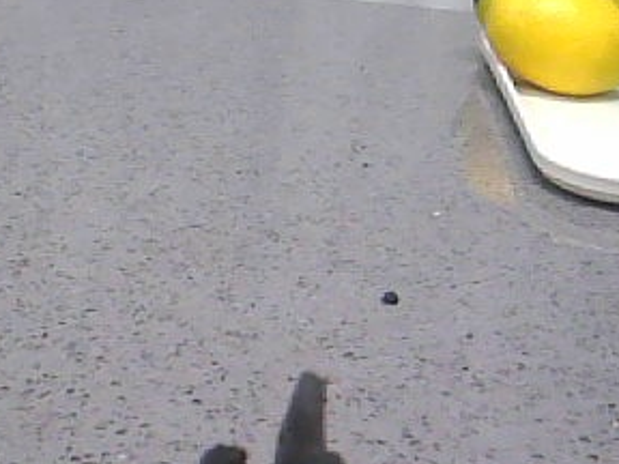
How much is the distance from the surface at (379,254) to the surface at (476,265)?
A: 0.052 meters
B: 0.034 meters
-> B: 0.034 meters
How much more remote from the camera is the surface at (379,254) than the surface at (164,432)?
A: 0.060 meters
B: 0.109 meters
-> B: 0.109 meters
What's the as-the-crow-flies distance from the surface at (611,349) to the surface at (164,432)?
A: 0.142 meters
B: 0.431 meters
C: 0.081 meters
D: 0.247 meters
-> A: 0.142 meters
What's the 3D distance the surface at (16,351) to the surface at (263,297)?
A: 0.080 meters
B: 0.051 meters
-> A: 0.080 meters
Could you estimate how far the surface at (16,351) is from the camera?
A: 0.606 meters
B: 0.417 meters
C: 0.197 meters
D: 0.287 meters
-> D: 0.287 meters
